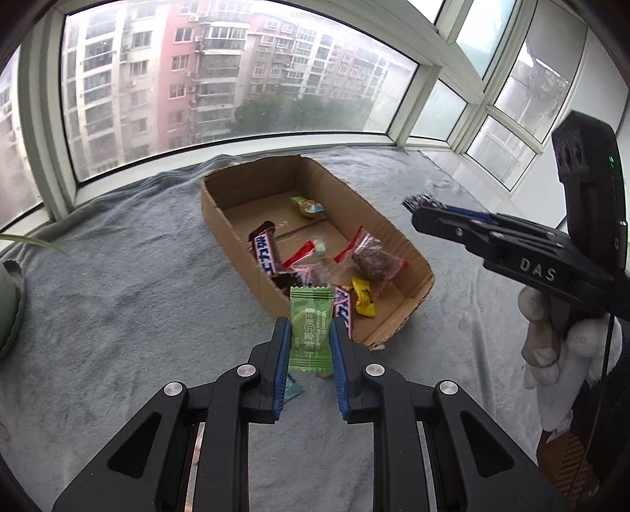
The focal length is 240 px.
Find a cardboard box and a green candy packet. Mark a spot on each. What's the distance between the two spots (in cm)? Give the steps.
Cardboard box: pixel (248, 194), depth ~ 32.4 cm
Green candy packet: pixel (311, 305), depth ~ 11.9 cm
Offset across the image ~ 14.5 cm
Depth offset = 32.4 - 11.9 = 20.5 cm
Total distance = sqrt(offset across the image**2 + depth offset**2) = sqrt(14.5**2 + 20.5**2) = 25.1 cm
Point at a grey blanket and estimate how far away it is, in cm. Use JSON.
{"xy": [121, 319], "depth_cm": 18.4}
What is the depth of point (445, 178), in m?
0.685
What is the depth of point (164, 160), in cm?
32.3
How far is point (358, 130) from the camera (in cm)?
61.6
